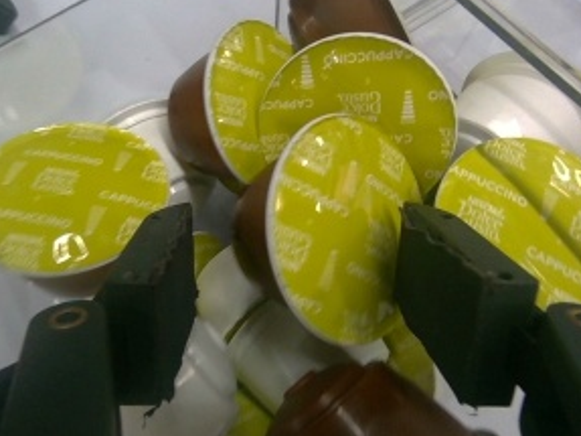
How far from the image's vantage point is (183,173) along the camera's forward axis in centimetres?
14.5

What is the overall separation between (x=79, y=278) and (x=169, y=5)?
190mm

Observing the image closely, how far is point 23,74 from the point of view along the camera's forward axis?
0.701ft

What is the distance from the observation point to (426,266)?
0.267ft

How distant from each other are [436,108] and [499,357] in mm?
67

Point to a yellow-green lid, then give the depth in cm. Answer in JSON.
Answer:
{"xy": [330, 228], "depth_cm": 9.0}

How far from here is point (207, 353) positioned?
0.330 ft

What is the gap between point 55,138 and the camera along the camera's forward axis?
12.0cm

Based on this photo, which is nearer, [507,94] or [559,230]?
[559,230]

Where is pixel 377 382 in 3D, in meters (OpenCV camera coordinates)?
(0.018, 0.034, 0.093)

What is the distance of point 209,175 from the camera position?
15.5 cm

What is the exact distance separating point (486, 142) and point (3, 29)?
0.775ft

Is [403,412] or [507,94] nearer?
[403,412]

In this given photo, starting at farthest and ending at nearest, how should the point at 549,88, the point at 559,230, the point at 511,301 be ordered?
the point at 549,88, the point at 559,230, the point at 511,301

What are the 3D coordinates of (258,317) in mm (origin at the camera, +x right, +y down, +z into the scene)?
(-9, 28, 124)

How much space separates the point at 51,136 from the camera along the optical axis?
120 millimetres

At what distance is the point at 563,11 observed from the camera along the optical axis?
250 millimetres
